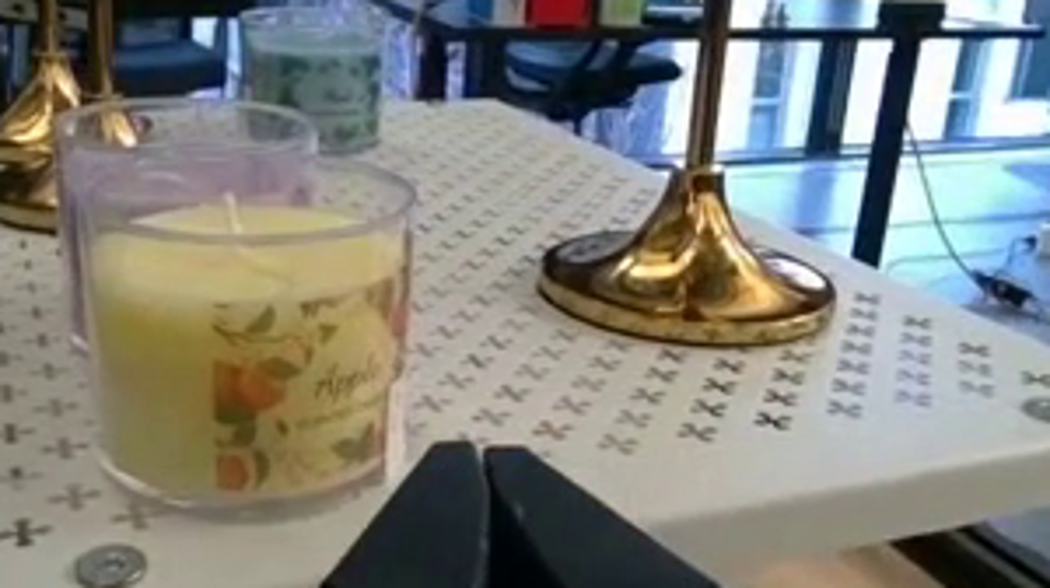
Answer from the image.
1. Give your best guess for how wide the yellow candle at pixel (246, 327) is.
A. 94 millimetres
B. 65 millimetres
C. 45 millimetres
C
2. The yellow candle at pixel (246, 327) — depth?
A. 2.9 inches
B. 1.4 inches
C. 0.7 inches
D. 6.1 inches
D
